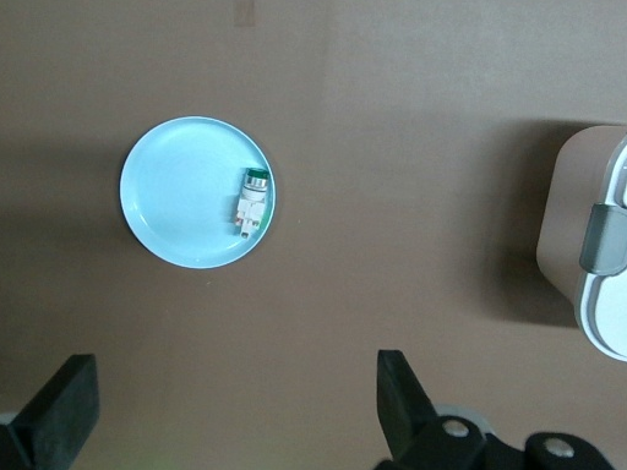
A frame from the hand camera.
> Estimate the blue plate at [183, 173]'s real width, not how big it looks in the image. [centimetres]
Just about 18.6 cm.
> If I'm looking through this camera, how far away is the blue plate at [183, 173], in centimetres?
The camera is 57.5 cm from the blue plate at [183, 173].
